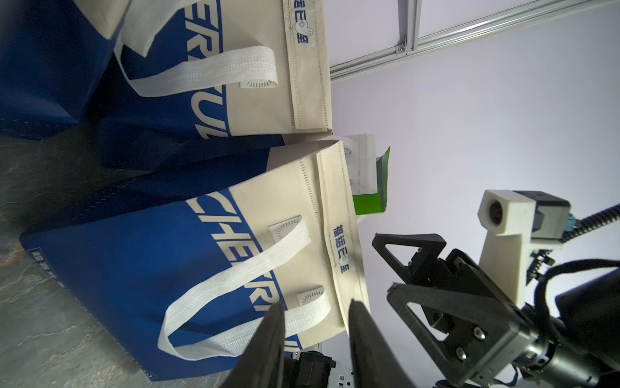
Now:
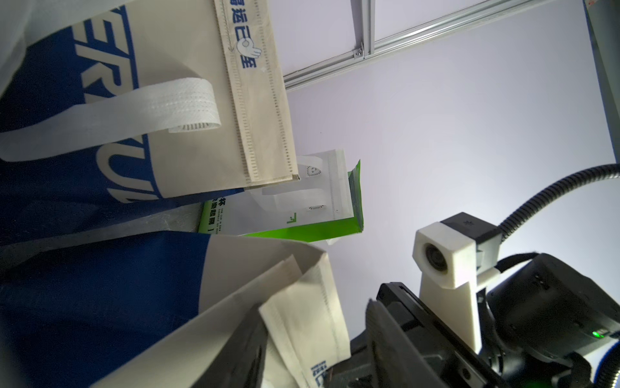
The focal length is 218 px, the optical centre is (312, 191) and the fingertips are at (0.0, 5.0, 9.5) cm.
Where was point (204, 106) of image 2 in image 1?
[268, 68]
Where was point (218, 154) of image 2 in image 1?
[274, 106]
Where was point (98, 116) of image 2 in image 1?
[196, 70]
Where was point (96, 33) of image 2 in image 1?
[199, 13]
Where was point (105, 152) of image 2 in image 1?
[197, 97]
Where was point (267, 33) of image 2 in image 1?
[319, 16]
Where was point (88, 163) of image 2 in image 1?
[186, 104]
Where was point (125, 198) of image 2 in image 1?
[205, 133]
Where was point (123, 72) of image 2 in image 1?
[214, 42]
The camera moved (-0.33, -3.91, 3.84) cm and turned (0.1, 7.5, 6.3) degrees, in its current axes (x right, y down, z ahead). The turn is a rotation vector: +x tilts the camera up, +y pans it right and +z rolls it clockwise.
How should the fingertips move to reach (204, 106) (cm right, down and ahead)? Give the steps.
Match in image 1: (268, 68)
Lens distortion: small, but non-square pixels can throw off triangulation
Depth: about 12.9 cm
Right of the camera: about -6.4 cm
Down from the camera: about -4.7 cm
Offset = (right, down, depth) - fingertips = (-6.4, -4.7, 12.9) - (0.0, 5.0, 9.5) = (-6.4, -9.7, 3.4) cm
Between the fingers? no
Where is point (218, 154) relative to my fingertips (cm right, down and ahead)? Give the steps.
Match in image 1: (274, 106)
Lens distortion: small, but non-square pixels can throw off triangulation
Depth: about 14.1 cm
Right of the camera = (x - centre x) * depth / focal length = (218 - 312) * 14.1 / 218 = -6.1 cm
Down from the camera = (y - centre y) * depth / focal length = (154 - 191) * 14.1 / 218 = -2.4 cm
Offset = (right, down, depth) - fingertips = (-6.1, -2.4, 14.1) - (0.0, 5.0, 9.5) = (-6.1, -7.4, 4.6) cm
Between the fingers? no
